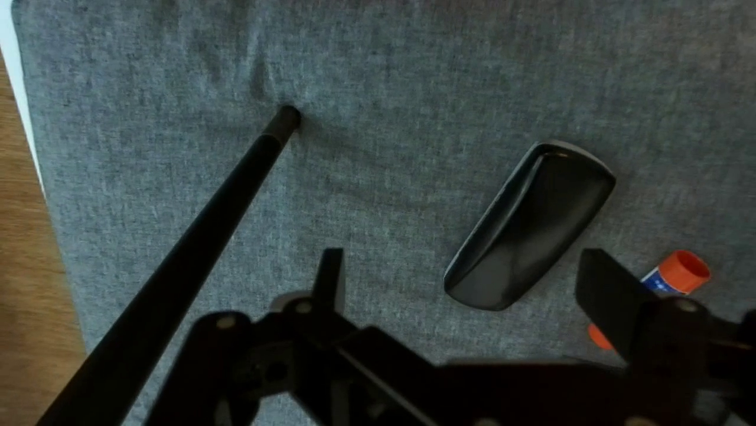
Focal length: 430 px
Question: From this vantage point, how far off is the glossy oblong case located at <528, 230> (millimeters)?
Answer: 309 mm

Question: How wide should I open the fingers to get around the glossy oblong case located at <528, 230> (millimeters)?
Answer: 65 mm

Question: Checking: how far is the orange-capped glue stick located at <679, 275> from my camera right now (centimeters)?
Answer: 30 cm

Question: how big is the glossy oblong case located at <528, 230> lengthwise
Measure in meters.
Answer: 0.15 m

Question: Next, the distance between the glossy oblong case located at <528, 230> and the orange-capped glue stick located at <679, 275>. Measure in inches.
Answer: 4 in

